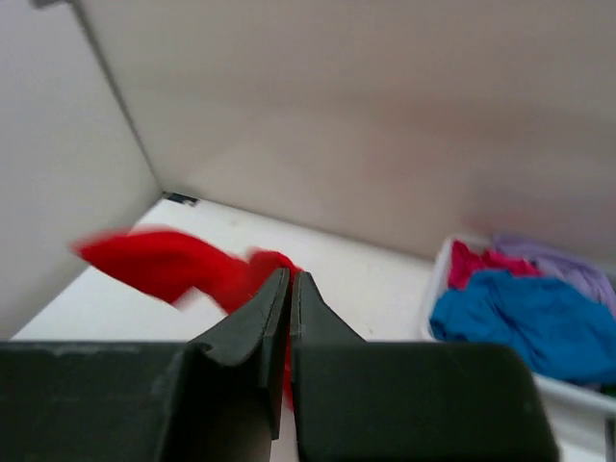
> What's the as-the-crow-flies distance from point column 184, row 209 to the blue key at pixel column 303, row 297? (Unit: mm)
not in frame
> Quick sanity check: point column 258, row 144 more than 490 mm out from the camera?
yes
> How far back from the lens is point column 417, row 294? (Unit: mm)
about 799 mm
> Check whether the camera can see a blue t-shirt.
yes
